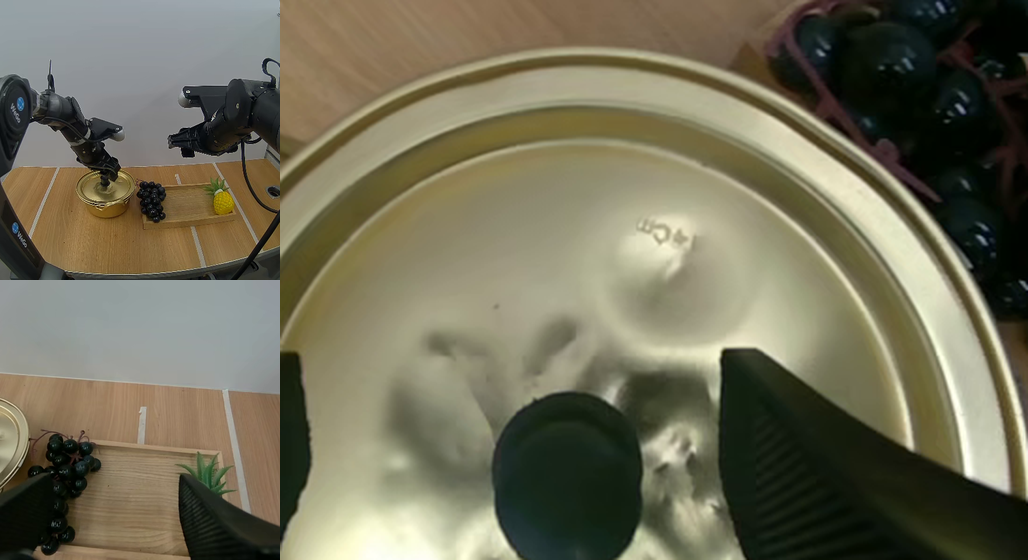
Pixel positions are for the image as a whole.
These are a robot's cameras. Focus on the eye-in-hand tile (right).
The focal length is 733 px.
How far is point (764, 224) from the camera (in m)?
0.152
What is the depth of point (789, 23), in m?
0.183
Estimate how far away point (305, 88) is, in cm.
23.1
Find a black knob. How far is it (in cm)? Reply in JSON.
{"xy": [567, 480], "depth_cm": 11.4}
